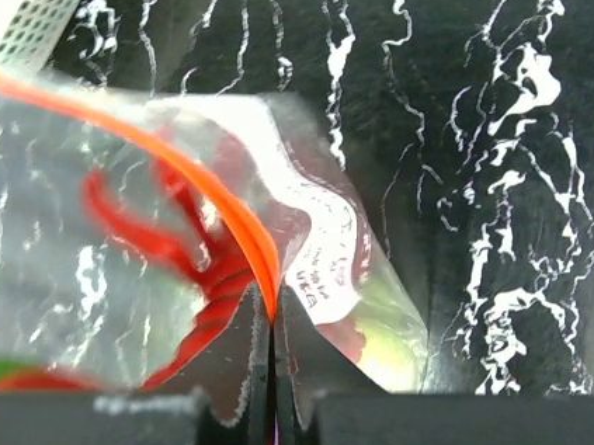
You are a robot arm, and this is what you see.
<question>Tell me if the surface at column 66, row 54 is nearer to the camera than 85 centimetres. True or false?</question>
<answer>True</answer>
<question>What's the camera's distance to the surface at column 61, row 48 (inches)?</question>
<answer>Roughly 16.5 inches.</answer>
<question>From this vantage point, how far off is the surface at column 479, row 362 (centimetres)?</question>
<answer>36.8 centimetres.</answer>
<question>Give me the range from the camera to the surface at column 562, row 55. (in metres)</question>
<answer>Close to 0.341 metres.</answer>
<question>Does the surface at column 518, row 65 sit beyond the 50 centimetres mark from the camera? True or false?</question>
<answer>False</answer>
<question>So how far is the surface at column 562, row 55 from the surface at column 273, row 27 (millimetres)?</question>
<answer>Straight line: 187 millimetres.</answer>
